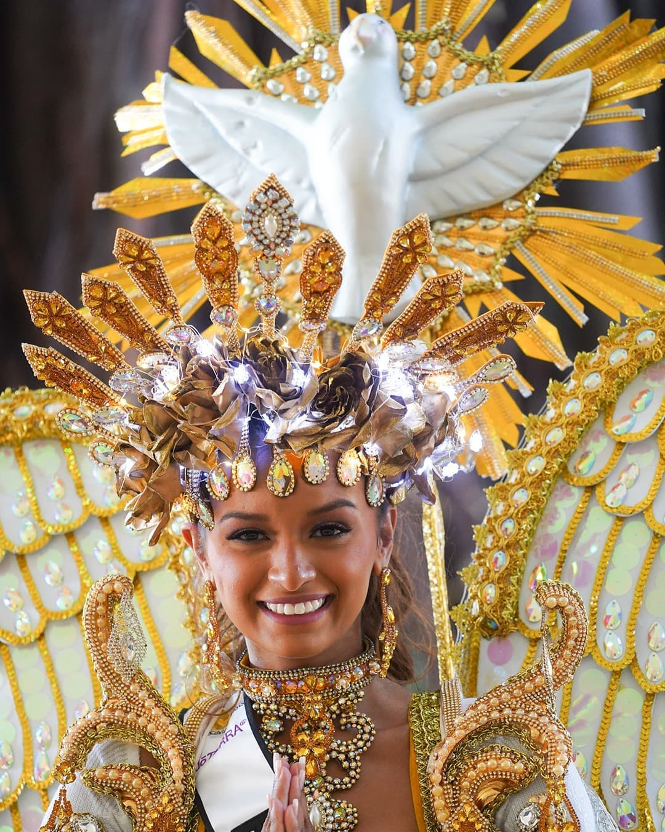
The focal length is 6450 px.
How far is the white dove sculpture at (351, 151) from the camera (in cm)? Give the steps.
Endpoints: (334, 301), (590, 96)
Real size ≈ 26.5 cm
Apparent size = √((590 - 334)² + (301 - 96)²) = 328 px
Depth = focal length · real size / apparent size = 6450 · 26.5 / 328 = 521.1 cm
